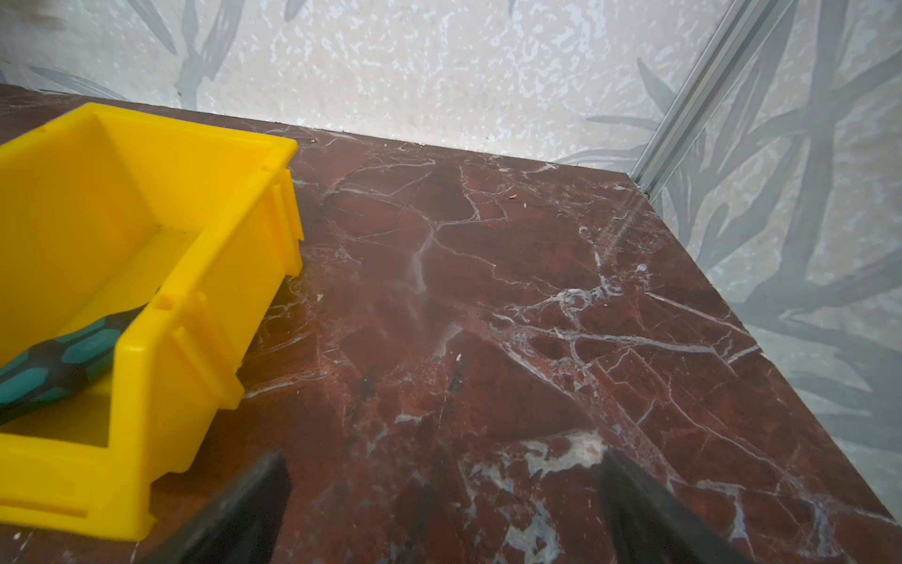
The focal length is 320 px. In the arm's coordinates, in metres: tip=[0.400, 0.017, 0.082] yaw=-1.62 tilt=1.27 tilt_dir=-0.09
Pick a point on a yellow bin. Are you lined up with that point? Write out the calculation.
Yellow bin: pixel (148, 208)
Spot straight below the gripper: (423, 522)
Gap right in the picture ≈ -0.202 m
Gap up in the picture ≈ 0.156 m
Picture right, in the arm's axes = (cos(yaw), sin(yaw)) = (cos(-1.62), sin(-1.62)) = (-0.049, -0.999)
Picture up, in the arm's axes = (-sin(yaw), cos(yaw)) = (0.999, -0.049)
Move = gap right × picture right + gap up × picture up = -0.202 × (-0.049, -0.999) + 0.156 × (0.999, -0.049) = (0.166, 0.194) m
Target = tip + move = (0.400, 0.017) + (0.166, 0.194) = (0.566, 0.211) m
Distance to move = √(0.166² + 0.194²) = 0.255 m
Lined up (within 0.02 m)? 0.255 ≥ 0.02, so no
